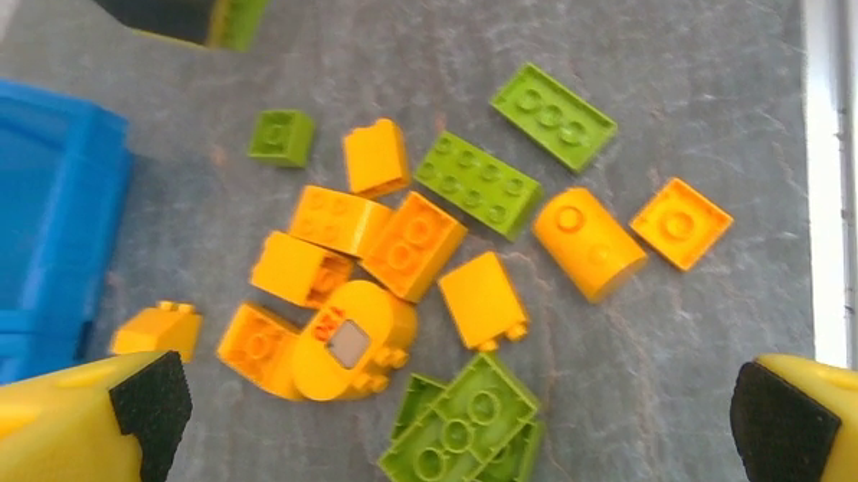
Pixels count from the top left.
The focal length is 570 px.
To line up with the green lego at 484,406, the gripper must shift right.
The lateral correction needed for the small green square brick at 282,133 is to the left.
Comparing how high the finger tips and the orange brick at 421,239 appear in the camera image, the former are lower.
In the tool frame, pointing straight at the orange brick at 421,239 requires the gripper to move down.
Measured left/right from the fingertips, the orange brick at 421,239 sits 21 mm to the left.
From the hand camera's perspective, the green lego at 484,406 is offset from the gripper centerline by 118 mm down.
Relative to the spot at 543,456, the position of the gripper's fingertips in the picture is higher.
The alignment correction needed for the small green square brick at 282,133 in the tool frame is 112 mm to the left and 61 mm down.
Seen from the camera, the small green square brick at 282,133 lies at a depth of 353 mm.
